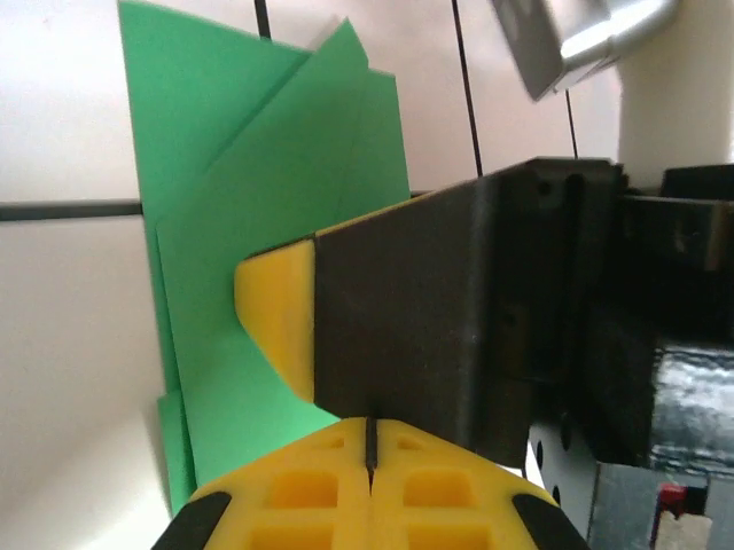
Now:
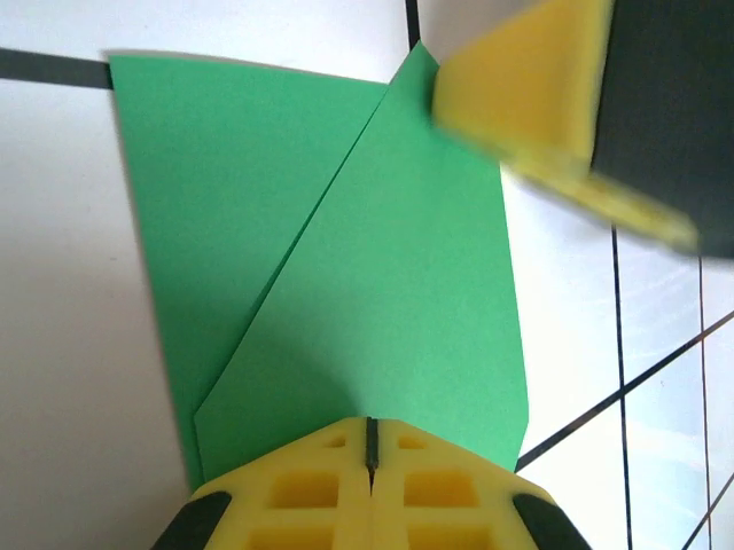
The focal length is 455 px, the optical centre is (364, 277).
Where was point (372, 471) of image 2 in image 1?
on the gripper
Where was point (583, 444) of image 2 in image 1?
hidden
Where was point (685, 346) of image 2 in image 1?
hidden
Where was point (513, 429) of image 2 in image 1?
hidden
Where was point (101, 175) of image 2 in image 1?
[21, 285]
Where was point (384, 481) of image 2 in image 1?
on the gripper
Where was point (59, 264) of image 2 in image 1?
out of view
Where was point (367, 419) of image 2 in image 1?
on the gripper
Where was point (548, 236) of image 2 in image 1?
hidden
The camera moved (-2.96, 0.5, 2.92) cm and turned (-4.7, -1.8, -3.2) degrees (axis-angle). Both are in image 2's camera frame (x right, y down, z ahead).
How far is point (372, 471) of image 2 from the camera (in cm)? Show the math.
In image 1: it moves with the camera, so can't triangulate
Depth by eye ≈ 7.0 cm
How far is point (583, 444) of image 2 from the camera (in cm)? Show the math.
In image 1: hidden, so can't triangulate
Depth by eye ≈ 15.9 cm
